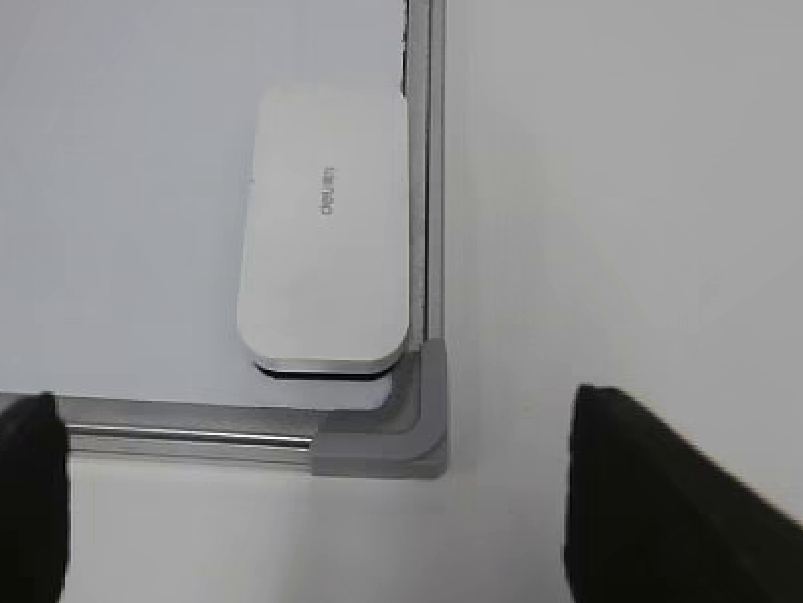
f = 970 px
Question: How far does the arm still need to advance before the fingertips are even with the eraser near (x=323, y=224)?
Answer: Around 23.4 cm

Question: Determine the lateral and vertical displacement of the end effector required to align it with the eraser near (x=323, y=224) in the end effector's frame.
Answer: Right: 0.8 cm / down: 6.5 cm

